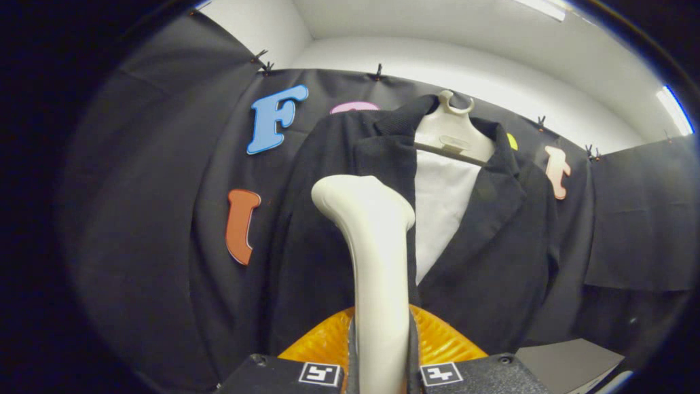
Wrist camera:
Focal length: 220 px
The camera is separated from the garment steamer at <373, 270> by 0.111 m.
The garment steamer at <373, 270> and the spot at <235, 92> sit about 0.979 m from each other.
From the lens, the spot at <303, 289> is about 0.202 m away.
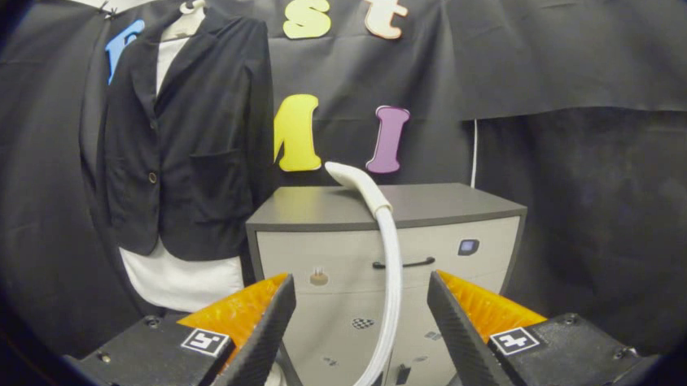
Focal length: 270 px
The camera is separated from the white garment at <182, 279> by 0.455 m.
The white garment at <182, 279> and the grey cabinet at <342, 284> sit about 0.336 m from each other.
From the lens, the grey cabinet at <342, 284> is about 0.427 m away.
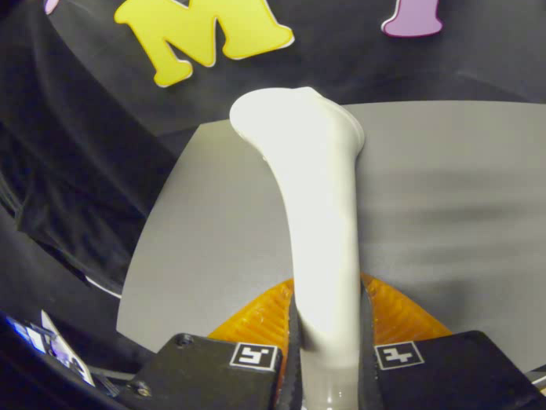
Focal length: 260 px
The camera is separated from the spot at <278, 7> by 0.345 m.
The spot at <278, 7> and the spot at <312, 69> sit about 0.183 m from each other.
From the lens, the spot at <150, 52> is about 0.433 m away.
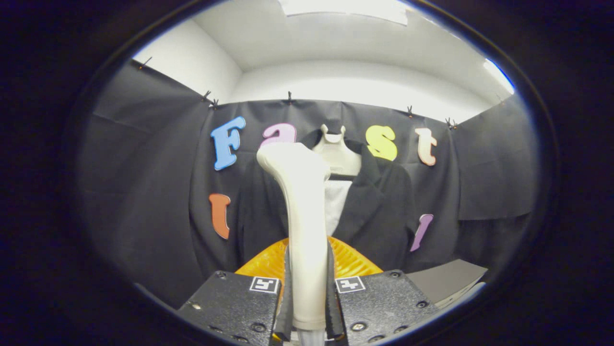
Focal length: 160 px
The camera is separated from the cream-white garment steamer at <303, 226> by 0.113 m.
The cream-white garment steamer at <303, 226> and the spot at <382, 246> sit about 0.249 m from each other.
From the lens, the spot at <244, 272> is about 0.077 m away.
